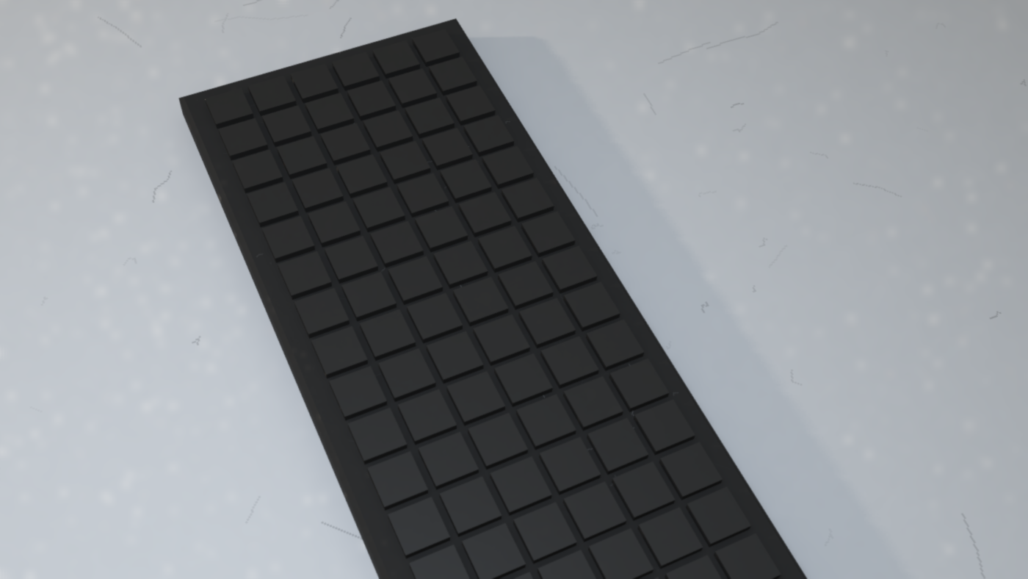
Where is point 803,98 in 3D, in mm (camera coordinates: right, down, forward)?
(132, -87, 555)

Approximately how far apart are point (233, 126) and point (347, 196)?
0.197ft

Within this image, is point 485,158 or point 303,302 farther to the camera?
point 485,158

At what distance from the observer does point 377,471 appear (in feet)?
1.37

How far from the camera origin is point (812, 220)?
51.3cm

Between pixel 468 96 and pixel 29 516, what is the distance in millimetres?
242

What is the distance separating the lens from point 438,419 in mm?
431

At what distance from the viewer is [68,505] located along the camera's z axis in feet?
1.39

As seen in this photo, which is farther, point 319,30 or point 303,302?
point 319,30

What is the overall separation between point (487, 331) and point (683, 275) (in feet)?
0.30

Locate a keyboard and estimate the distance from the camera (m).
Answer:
(466, 330), 0.457 m

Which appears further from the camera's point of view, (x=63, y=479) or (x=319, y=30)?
(x=319, y=30)

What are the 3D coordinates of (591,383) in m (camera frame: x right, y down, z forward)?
(0.028, 0.034, 0.443)

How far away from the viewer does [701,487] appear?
0.42m

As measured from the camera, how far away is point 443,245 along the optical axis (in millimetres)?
478

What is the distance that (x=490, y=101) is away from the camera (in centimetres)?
52.6

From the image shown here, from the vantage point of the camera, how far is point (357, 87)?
0.52m

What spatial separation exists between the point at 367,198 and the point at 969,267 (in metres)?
0.25
